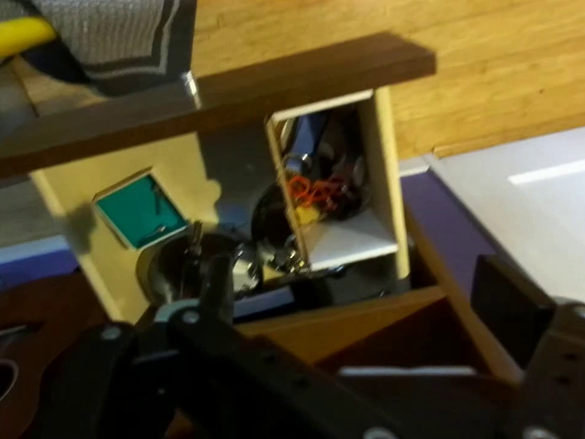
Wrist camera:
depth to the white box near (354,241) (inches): 16.0
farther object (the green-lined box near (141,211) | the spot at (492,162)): spot at (492,162)
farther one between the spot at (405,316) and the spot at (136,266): spot at (136,266)
